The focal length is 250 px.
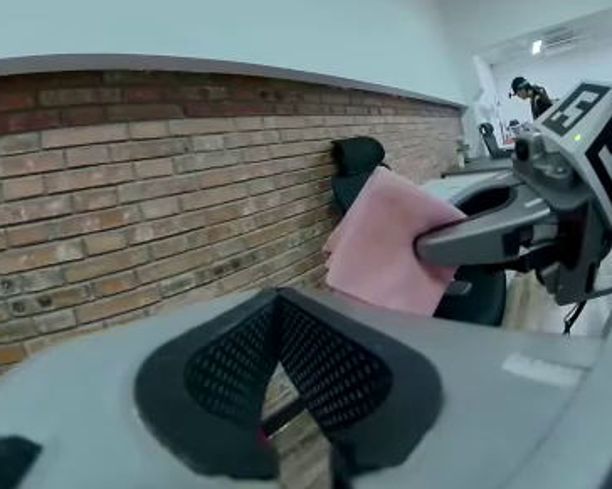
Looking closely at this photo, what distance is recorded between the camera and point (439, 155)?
2.146 meters

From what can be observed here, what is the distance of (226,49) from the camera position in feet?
1.875

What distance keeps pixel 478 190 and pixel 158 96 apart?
80.8 cm

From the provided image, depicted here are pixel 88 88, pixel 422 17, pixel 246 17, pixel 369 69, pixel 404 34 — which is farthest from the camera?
pixel 422 17

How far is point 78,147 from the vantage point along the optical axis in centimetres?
47.2

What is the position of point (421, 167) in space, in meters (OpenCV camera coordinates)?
(0.900, -0.552, 1.836)

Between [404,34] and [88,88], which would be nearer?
[88,88]

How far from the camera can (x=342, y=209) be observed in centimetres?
99.2

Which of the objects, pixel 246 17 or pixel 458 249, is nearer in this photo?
pixel 458 249

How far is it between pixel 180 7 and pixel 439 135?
7.964 feet

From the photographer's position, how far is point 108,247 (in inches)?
22.60

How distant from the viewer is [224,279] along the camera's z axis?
0.827 meters

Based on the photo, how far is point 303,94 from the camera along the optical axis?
981 millimetres

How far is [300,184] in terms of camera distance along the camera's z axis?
1.010m

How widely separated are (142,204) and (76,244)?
210 millimetres

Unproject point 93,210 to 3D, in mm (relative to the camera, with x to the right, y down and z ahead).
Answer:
(-554, -55, 532)

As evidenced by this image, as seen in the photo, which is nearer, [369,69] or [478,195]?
[478,195]

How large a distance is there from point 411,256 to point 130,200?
0.695 m

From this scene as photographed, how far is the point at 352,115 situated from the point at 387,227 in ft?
4.049

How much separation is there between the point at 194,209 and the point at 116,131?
1.070ft

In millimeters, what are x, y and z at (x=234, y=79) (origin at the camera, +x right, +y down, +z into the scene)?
(-250, -583, 750)

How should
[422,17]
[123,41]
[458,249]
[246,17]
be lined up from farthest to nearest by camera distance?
[422,17] → [246,17] → [123,41] → [458,249]

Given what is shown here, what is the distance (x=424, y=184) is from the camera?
73.90 inches
